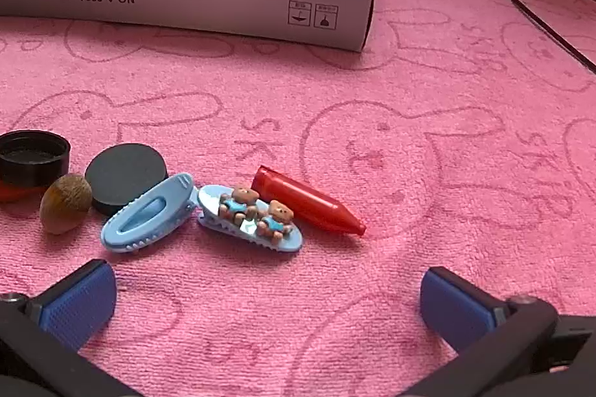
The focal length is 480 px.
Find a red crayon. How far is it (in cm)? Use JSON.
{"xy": [311, 204], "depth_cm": 17.1}
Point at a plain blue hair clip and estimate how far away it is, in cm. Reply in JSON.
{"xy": [164, 207], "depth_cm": 16.5}
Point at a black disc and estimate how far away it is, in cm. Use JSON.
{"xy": [121, 172], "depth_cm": 18.3}
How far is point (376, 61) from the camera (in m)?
0.257
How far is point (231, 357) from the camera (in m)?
0.140
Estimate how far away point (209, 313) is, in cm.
15.0
